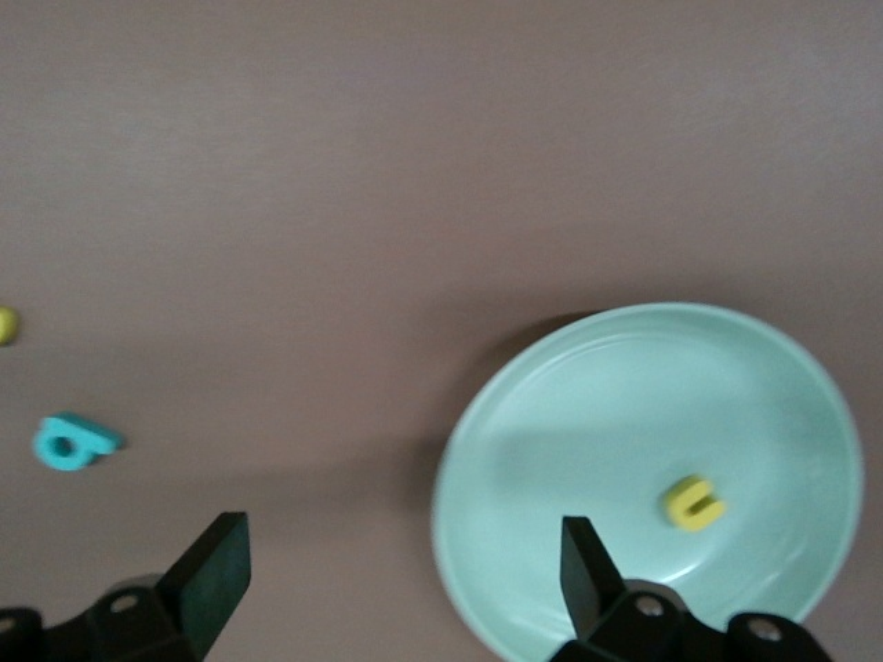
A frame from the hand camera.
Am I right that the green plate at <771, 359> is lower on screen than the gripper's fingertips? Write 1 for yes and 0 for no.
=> 0.
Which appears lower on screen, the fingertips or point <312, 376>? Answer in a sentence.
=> In the photo, the fingertips appear lower than point <312, 376>.
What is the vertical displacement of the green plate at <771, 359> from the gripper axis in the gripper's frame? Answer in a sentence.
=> In the wrist view, the vertical jog that puts the tool tip in line with the green plate at <771, 359> is 39 millimeters up.
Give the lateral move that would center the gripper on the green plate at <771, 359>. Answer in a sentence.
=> Laterally, the green plate at <771, 359> lies away from the gripper tips by 160 millimeters to the right.
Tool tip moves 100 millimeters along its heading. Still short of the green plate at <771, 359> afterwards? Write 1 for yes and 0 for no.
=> 0
